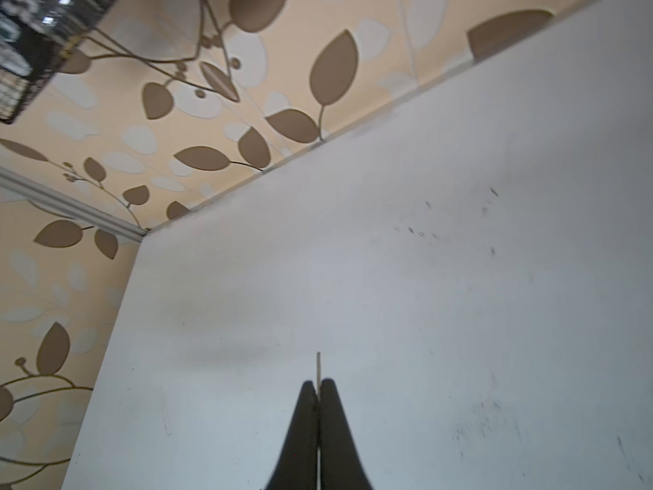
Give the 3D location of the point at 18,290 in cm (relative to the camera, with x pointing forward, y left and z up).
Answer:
(62.6, 71.9, -9.9)

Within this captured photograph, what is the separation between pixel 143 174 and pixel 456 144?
666mm

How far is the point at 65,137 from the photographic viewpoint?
545 millimetres

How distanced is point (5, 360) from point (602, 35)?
1.148 metres

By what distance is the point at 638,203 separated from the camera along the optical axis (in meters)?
0.247

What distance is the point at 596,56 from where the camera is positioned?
1.021ft

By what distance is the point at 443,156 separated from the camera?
0.369m

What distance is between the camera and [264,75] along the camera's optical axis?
44.0 cm

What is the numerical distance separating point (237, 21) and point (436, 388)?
496 mm

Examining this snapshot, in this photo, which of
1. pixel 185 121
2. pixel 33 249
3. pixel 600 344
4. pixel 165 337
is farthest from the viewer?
pixel 33 249

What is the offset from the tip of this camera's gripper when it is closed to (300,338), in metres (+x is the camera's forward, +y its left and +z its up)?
(0.289, 0.033, -0.073)

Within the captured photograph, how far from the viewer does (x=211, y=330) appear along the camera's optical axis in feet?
1.610

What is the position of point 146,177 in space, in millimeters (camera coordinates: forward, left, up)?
(647, 434, 152)

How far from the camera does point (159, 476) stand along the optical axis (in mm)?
432

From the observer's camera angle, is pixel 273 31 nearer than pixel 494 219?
No

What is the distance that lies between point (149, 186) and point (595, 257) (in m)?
0.819

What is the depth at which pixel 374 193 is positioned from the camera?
40.8 centimetres

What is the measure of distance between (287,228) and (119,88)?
0.364m

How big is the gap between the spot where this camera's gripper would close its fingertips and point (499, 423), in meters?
0.233

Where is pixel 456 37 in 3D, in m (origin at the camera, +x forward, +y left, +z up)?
(0.397, -0.189, 0.283)

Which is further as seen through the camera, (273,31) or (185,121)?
(185,121)

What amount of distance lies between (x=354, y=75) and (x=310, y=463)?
489 millimetres

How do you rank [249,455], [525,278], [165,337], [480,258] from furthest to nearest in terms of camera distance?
[165,337] > [249,455] > [480,258] > [525,278]

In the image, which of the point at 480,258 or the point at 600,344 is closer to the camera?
the point at 600,344

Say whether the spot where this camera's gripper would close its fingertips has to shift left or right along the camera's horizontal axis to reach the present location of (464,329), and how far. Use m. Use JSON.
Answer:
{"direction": "right", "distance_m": 0.143}

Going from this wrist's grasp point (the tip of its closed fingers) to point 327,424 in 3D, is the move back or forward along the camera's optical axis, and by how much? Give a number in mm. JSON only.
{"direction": "back", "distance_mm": 22}

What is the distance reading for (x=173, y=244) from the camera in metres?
0.698
